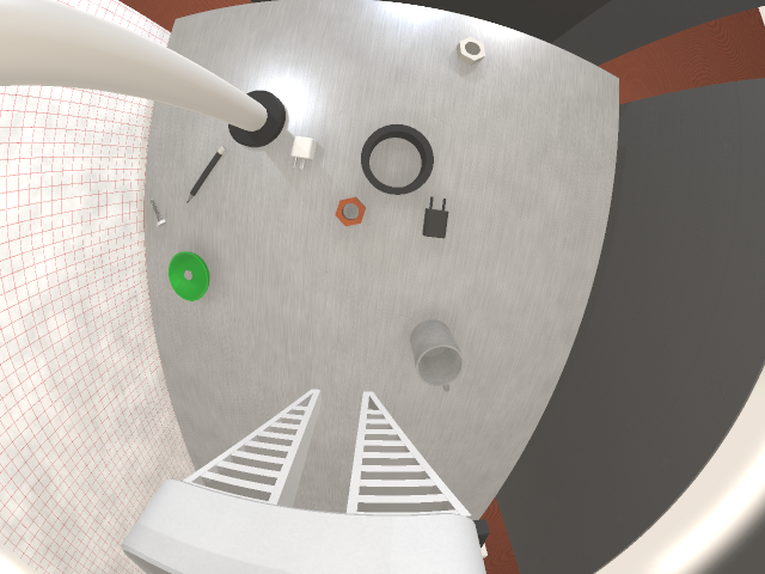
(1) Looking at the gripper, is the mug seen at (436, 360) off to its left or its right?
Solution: Right
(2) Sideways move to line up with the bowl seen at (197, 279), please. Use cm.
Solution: 31 cm left
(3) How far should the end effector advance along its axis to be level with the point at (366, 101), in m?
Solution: 0.32 m
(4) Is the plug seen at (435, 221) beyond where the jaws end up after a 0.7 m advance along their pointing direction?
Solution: No
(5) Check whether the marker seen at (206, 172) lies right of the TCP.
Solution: No
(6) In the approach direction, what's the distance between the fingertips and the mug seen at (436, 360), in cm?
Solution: 32 cm
